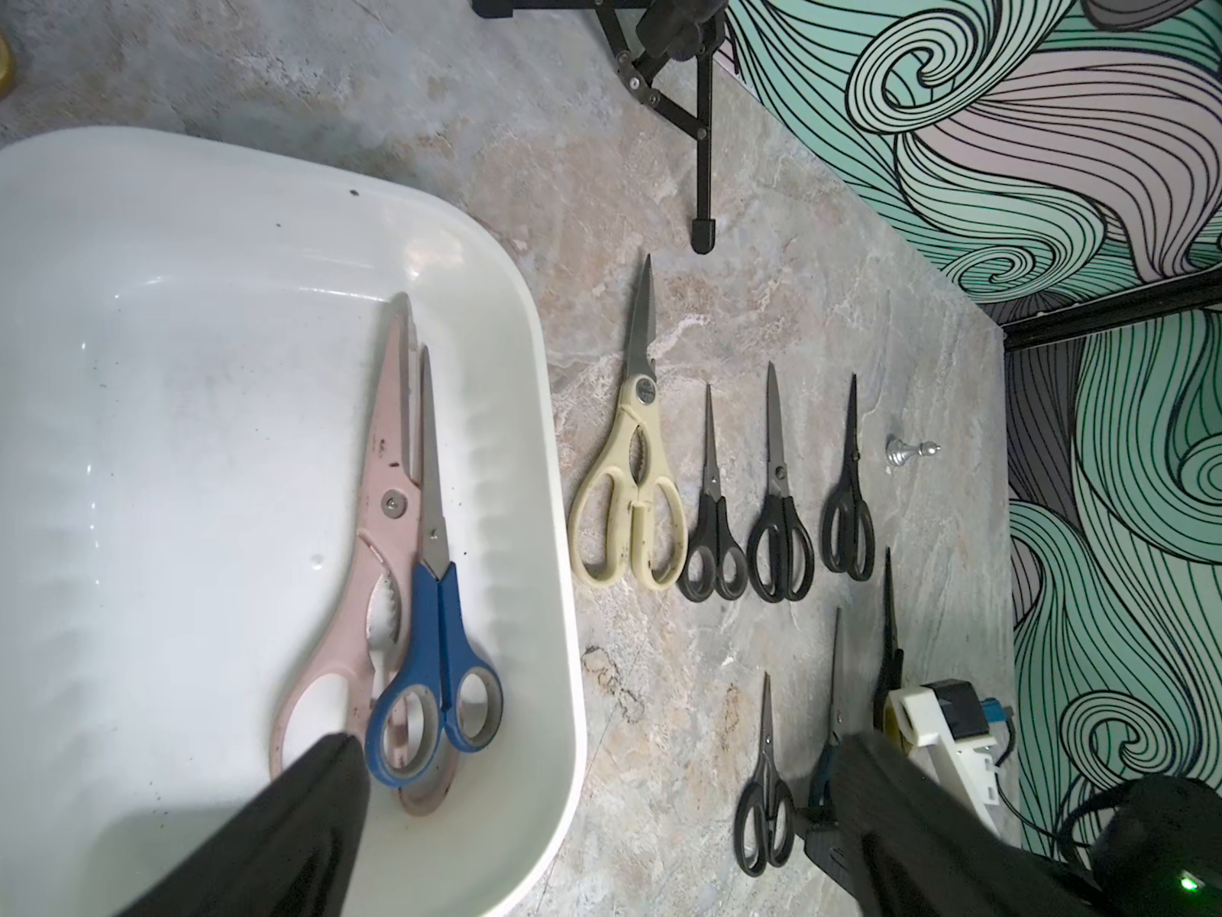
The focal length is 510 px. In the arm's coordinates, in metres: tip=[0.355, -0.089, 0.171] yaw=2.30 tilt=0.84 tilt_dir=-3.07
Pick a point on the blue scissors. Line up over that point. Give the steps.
Blue scissors: at (439, 663)
Going straight down, the gripper lands at: (401, 643)
Error right in the picture ≈ 0.014 m
Error up in the picture ≈ -0.008 m
Picture right, in the arm's axes = (cos(yaw), sin(yaw)) = (cos(2.30), sin(2.30)) = (-0.666, 0.746)
Picture up, in the arm's axes = (-sin(yaw), cos(yaw)) = (-0.746, -0.666)
Move = error right × picture right + error up × picture up = 0.014 × (-0.666, 0.746) + (-0.008) × (-0.746, -0.666) = (-0.003, 0.016) m
Target = tip + move = (0.355, -0.089) + (-0.003, 0.016) = (0.352, -0.073) m
Length of the move = √((-0.003)² + 0.016²) = 0.016 m
Lined up to begin with (within 0.02 m)? 0.016 < 0.02, so yes
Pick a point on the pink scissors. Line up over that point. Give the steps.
Pink scissors: at (389, 507)
Going straight down, the gripper lands at: (401, 643)
Error right in the picture ≈ -0.008 m
Error up in the picture ≈ 0.054 m
Picture right, in the arm's axes = (cos(yaw), sin(yaw)) = (cos(2.30), sin(2.30)) = (-0.666, 0.746)
Picture up, in the arm's axes = (-sin(yaw), cos(yaw)) = (-0.746, -0.666)
Move = error right × picture right + error up × picture up = -0.008 × (-0.666, 0.746) + 0.054 × (-0.746, -0.666) = (-0.035, -0.042) m
Target = tip + move = (0.355, -0.089) + (-0.035, -0.042) = (0.320, -0.131) m
Length of the move = √((-0.035)² + (-0.042)²) = 0.055 m
Lined up to begin with (within 0.02 m)? 0.055 ≥ 0.02, so no
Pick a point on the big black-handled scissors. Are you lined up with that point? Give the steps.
Big black-handled scissors: at (847, 529)
Going straight down, the gripper lands at: (401, 643)
Error right in the picture ≈ 0.365 m
Error up in the picture ≈ 0.053 m
Picture right, in the arm's axes = (cos(yaw), sin(yaw)) = (cos(2.30), sin(2.30)) = (-0.666, 0.746)
Picture up, in the arm's axes = (-sin(yaw), cos(yaw)) = (-0.746, -0.666)
Move = error right × picture right + error up × picture up = 0.365 × (-0.666, 0.746) + 0.053 × (-0.746, -0.666) = (-0.283, 0.237) m
Target = tip + move = (0.355, -0.089) + (-0.283, 0.237) = (0.072, 0.148) m
Length of the move = √((-0.283)² + 0.237²) = 0.369 m
Lined up (within 0.02 m)? 0.369 ≥ 0.02, so no
